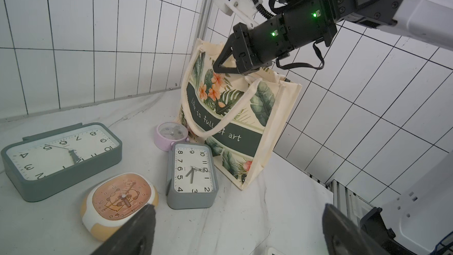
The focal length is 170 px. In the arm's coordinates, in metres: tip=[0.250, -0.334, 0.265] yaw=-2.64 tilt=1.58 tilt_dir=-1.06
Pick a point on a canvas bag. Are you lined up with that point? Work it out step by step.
Canvas bag: at (270, 119)
Going straight down, the gripper lands: below the image
Error right in the image: about 0.098 m
Error up in the image: about 0.258 m
Image right, in the arm's axes = (cos(yaw), sin(yaw)) = (cos(-2.64), sin(-2.64)) = (-0.877, -0.481)
Image up, in the arm's axes = (-sin(yaw), cos(yaw)) = (0.481, -0.877)
Move = error right * image right + error up * image up = 0.098 * (-0.877, -0.481) + 0.258 * (0.481, -0.877) = (0.038, -0.273) m
Goal = tip + move = (0.250, -0.334) + (0.038, -0.273) = (0.288, -0.607) m
Length of the move = sqrt(0.038^2 + (-0.273)^2) = 0.276 m
Lined up (within 0.02 m)? 0.276 >= 0.02, so no
